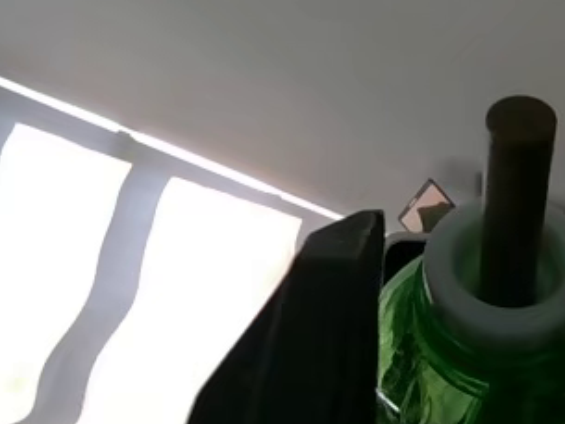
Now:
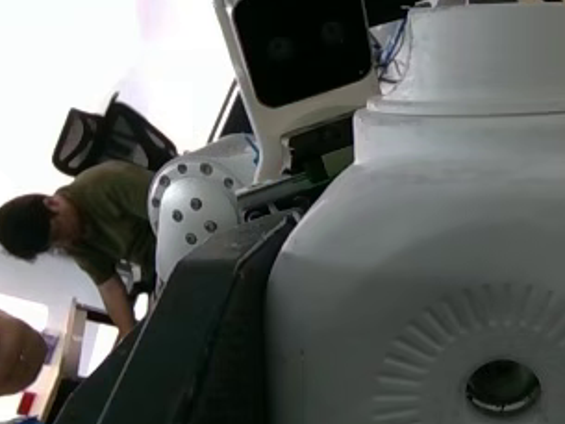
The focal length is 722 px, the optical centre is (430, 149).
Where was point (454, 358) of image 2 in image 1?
moved
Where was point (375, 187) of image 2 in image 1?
moved
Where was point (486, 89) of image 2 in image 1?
moved
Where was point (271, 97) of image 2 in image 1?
moved
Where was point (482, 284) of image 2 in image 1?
moved
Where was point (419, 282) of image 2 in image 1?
moved
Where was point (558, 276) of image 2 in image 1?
moved
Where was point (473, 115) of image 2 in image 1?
moved
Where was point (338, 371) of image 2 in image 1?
moved
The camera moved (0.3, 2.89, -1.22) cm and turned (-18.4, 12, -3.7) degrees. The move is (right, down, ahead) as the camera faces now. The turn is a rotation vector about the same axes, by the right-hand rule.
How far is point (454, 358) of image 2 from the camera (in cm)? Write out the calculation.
In image 1: it moved, so can't triangulate
Depth ≈ 7.9 cm
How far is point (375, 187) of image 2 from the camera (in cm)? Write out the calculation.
In image 1: it moved, so can't triangulate
Depth ≈ 8.2 cm
